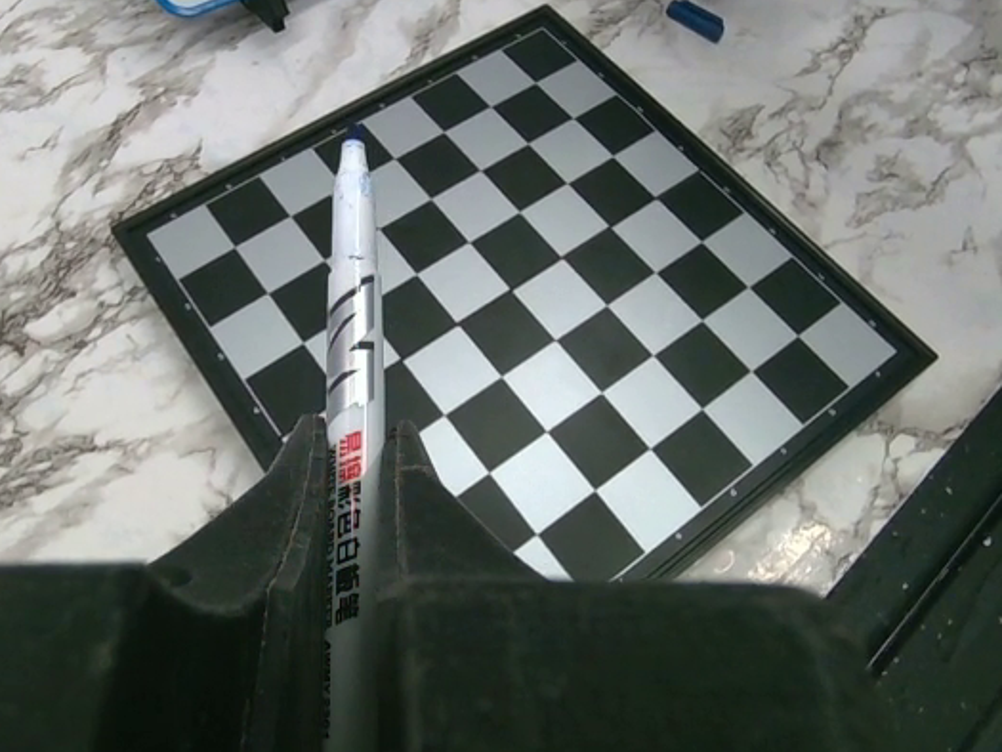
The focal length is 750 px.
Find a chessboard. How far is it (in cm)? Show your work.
Position in the image: (626, 352)
Edge pixels: (358, 104), (704, 545)
Span in the image = sqrt((704 - 358)**2 + (545 - 104)**2) = 561 px
Physical span ~ 31.0 cm
Distance from the camera = focal length * physical span / span in the image = 750 * 31.0 / 561 = 41.4 cm
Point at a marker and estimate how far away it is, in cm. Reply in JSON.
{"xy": [355, 294], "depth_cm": 13.3}
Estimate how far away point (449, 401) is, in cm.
37.0
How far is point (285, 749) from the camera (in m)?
0.067
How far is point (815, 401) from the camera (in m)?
0.372
